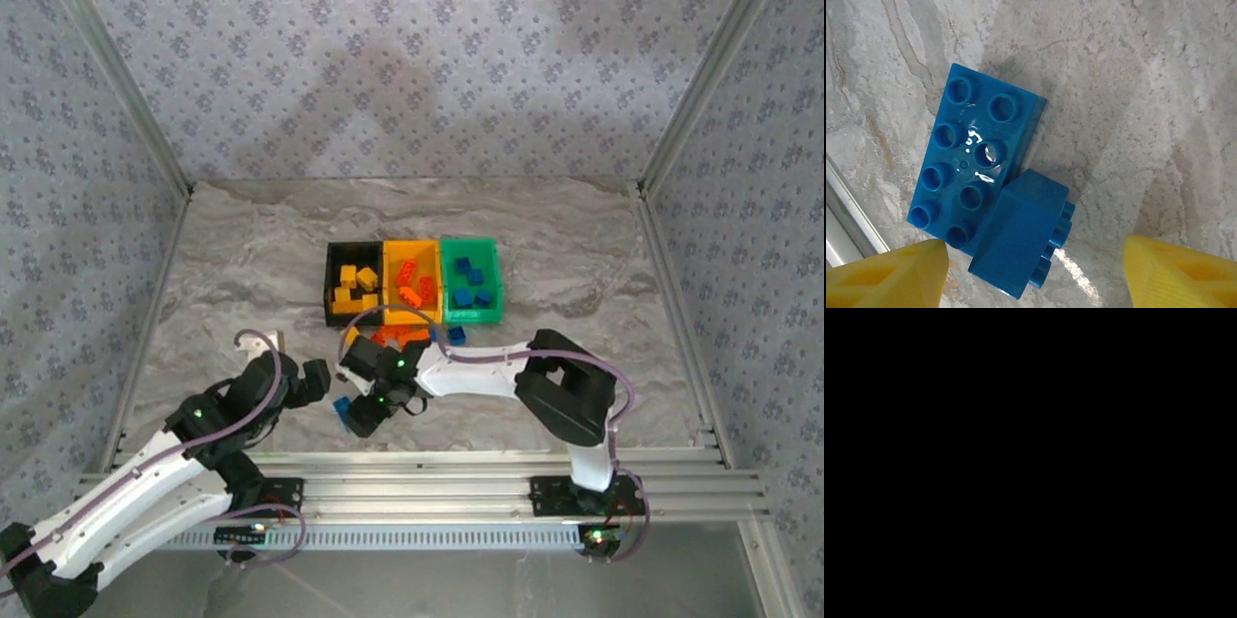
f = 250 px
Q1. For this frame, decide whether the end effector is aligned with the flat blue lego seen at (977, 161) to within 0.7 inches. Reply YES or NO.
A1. NO

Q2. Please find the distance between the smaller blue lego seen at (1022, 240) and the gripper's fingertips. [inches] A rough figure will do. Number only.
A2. 1

